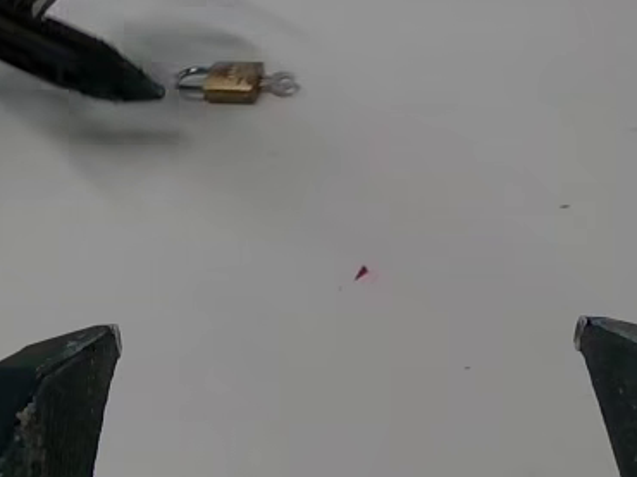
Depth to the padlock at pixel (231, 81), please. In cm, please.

29.7

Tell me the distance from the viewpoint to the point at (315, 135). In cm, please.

27.7

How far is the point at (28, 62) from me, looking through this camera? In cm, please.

27.4

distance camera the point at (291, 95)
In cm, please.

29.7

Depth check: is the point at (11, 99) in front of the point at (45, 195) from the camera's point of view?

No.

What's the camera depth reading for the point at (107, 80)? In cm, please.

27.2

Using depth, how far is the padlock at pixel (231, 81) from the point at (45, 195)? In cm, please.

9.3

